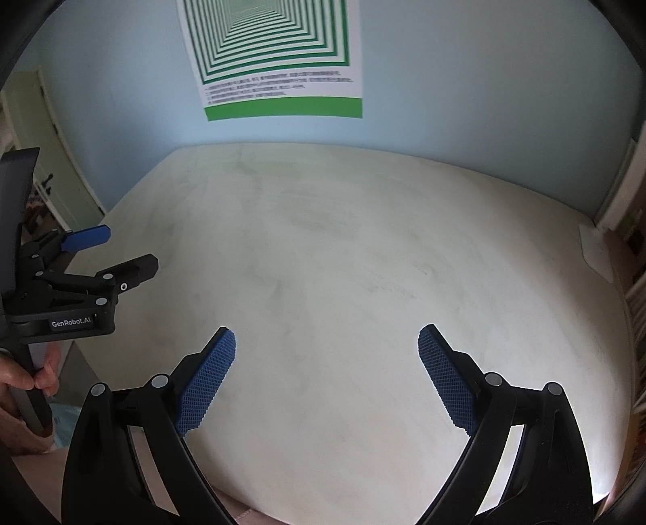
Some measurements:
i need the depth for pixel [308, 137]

580 mm.

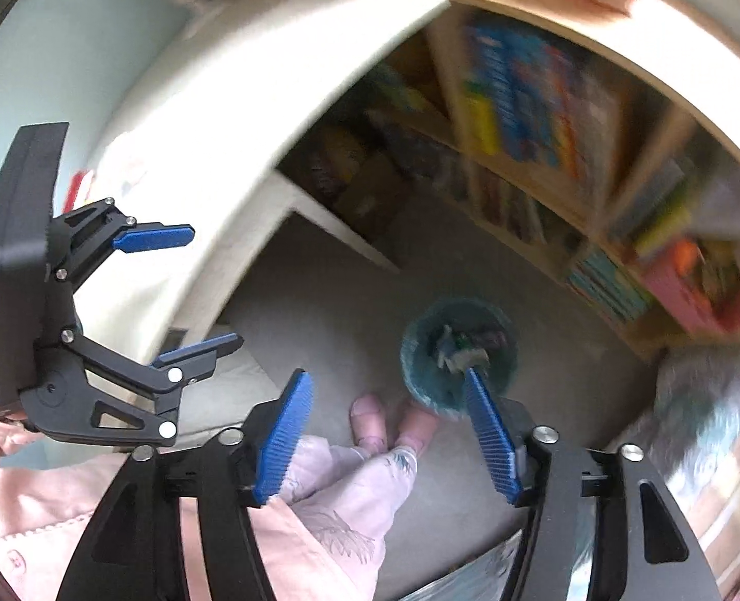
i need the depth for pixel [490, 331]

695 mm.

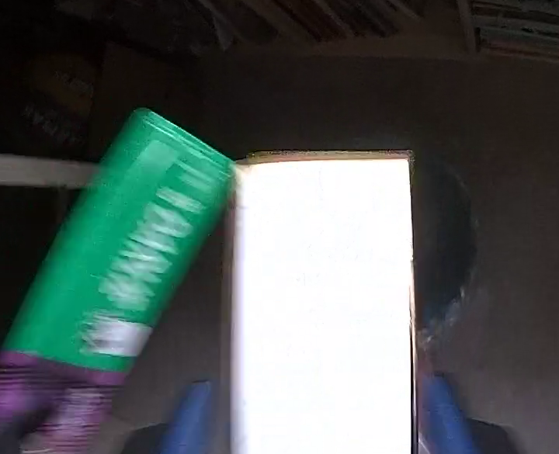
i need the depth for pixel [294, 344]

98 mm.

